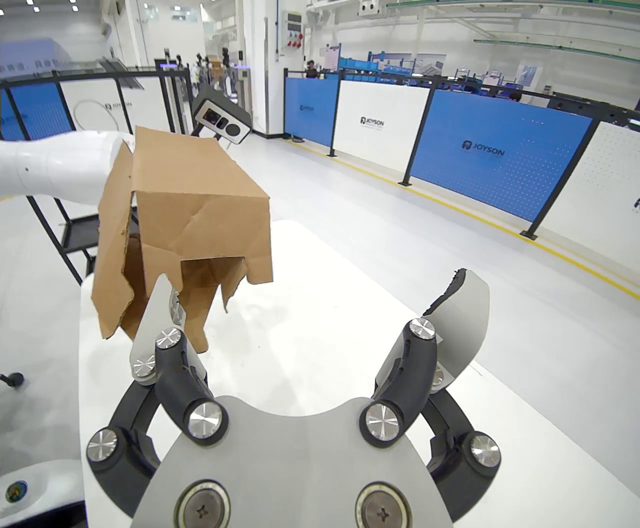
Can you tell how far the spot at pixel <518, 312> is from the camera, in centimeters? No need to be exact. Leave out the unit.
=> 146
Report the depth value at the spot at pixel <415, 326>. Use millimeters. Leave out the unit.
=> 79
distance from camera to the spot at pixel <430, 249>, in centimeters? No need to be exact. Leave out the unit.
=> 194
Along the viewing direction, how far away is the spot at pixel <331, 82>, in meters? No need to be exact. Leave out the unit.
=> 3.40
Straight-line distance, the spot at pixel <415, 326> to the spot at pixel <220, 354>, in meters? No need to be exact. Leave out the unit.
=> 0.42
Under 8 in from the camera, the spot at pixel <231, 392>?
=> No
